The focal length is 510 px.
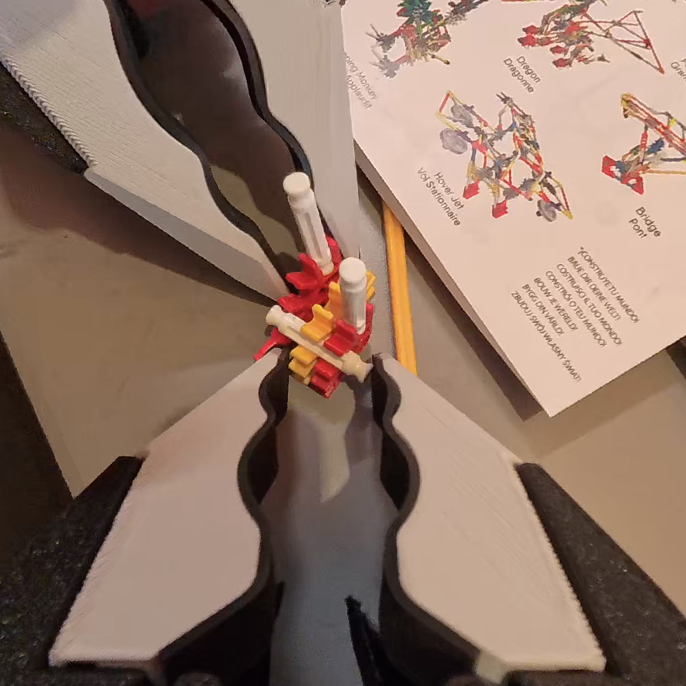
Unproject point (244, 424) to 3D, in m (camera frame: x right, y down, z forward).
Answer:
(-0.020, 0.017, 0.102)

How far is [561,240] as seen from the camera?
0.501 feet

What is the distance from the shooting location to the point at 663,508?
0.463ft

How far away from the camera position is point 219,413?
10.5 centimetres

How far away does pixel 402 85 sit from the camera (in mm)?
172

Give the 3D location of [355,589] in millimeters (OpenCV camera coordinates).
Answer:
(3, 69, 134)

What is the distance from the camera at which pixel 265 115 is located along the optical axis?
0.418 feet

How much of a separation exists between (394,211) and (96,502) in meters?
0.121

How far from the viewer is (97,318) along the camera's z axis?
16.3 centimetres

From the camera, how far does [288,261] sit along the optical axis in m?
0.169

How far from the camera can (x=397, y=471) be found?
10.2 centimetres

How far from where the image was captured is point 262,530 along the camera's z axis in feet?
0.249

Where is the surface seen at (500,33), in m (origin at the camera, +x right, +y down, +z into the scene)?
(0.049, -0.094, 0.177)

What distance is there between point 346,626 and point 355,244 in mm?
106

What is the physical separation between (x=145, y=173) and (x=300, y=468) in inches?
3.37
